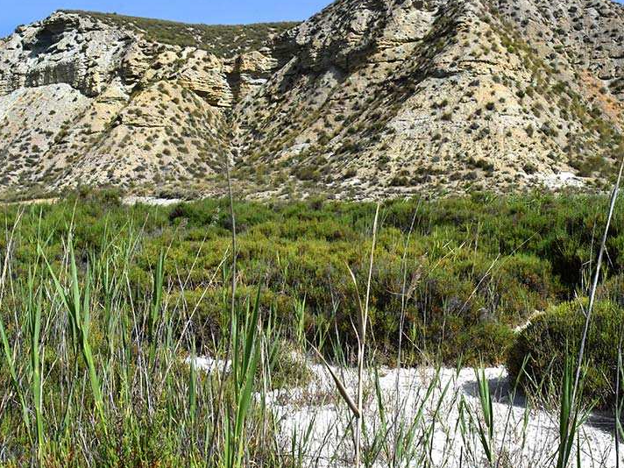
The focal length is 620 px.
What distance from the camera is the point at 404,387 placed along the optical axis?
4.67 meters

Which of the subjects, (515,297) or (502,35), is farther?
(502,35)

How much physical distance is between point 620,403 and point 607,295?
354 centimetres

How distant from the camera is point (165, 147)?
32.1m

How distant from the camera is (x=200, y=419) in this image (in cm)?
247

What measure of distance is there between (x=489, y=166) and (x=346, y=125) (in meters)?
8.68

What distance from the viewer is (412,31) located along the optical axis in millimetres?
32247

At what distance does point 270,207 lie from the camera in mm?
15370

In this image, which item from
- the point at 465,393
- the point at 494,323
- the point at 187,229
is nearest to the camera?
the point at 465,393

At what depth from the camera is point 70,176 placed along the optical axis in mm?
30601

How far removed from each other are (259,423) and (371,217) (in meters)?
8.49

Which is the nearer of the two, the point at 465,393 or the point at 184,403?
the point at 184,403

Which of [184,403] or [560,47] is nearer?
[184,403]

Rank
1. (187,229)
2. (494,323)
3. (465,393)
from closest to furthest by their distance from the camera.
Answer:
1. (465,393)
2. (494,323)
3. (187,229)

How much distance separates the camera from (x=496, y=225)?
30.5 ft

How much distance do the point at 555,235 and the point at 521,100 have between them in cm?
1997

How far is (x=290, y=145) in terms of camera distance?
3094cm

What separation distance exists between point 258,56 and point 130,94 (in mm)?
7802

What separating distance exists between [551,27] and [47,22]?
3019 centimetres

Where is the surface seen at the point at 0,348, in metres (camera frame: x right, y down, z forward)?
(-1.62, 0.60, 3.37)

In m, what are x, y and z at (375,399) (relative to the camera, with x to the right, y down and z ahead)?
(0.42, 1.08, 3.98)

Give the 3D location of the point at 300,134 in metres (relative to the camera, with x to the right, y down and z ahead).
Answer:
(-0.53, -4.91, 31.31)

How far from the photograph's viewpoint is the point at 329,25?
119ft
